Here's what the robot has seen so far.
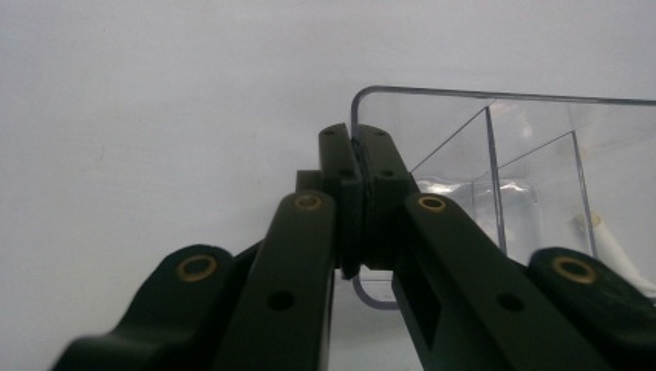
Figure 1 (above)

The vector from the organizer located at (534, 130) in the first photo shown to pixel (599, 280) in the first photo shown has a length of 18.5 centimeters.
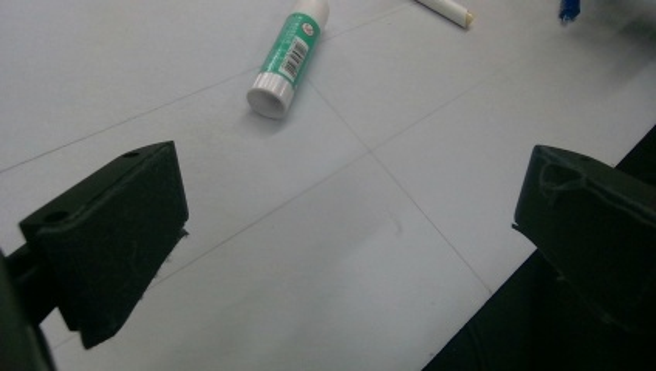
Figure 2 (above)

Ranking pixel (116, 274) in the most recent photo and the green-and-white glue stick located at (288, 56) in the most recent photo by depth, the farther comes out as the green-and-white glue stick located at (288, 56) in the most recent photo.
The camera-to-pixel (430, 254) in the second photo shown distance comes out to 18.9 centimeters.
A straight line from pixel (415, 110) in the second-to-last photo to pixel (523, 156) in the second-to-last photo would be 7.5 centimeters long.
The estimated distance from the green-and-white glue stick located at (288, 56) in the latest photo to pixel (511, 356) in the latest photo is 20.7 centimeters.
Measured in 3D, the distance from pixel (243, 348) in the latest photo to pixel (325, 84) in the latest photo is 16.7 centimeters.
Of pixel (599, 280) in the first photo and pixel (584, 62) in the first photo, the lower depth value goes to pixel (599, 280) in the first photo.
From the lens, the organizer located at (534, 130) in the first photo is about 21.7 centimeters away.
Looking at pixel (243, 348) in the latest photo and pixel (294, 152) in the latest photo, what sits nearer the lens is pixel (243, 348) in the latest photo.
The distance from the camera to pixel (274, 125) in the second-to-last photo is 19.7 centimeters.
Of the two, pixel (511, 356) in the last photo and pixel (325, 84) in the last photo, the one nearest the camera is pixel (511, 356) in the last photo.
